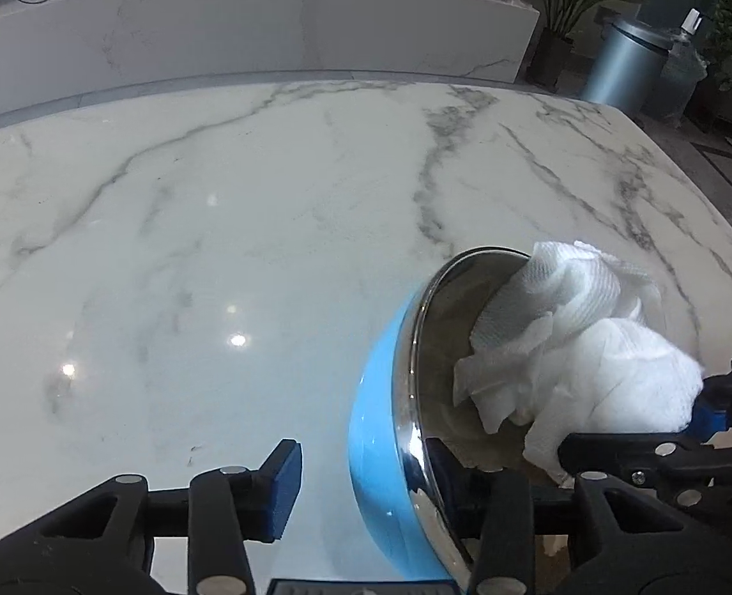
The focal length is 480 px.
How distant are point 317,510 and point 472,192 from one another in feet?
0.820

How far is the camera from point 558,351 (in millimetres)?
162

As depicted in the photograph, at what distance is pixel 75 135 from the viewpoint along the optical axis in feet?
1.033

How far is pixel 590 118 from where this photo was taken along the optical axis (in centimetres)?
50.3

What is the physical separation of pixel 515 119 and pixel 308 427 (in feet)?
1.250

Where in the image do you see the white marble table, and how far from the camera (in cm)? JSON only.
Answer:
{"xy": [161, 231], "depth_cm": 26.4}

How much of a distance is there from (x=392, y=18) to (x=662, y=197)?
3.650ft

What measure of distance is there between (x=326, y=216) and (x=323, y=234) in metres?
0.016

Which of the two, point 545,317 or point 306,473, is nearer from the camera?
point 545,317

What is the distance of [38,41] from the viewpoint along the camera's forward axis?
0.894 metres

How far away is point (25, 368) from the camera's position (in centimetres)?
19.3

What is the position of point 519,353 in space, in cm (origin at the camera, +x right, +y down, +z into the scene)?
(5.6, 2.0, 16.8)

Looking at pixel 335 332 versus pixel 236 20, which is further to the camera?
pixel 236 20

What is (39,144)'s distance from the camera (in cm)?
30.3

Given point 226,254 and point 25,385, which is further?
point 226,254

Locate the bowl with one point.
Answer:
(385, 423)

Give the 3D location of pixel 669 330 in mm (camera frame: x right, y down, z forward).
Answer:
(220, 19, 296)

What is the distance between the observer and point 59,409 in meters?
0.185

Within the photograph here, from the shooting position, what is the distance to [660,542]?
5.9 centimetres
